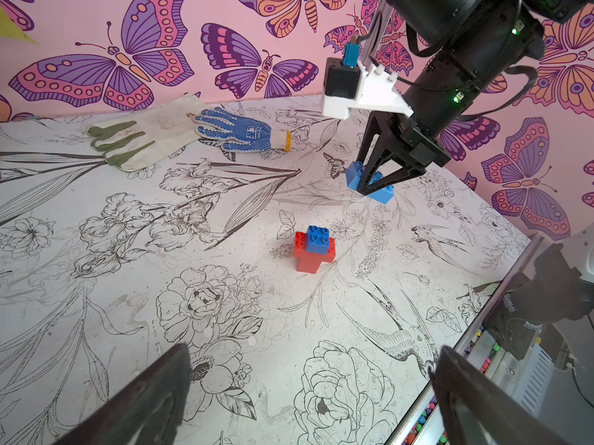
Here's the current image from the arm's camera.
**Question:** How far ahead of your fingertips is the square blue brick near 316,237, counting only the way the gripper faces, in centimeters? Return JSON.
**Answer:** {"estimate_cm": 24.9}

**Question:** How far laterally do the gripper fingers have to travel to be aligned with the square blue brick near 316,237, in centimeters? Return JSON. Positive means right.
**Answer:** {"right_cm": 0.3}

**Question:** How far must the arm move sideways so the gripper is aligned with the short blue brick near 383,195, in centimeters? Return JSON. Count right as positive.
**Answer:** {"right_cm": 9.3}

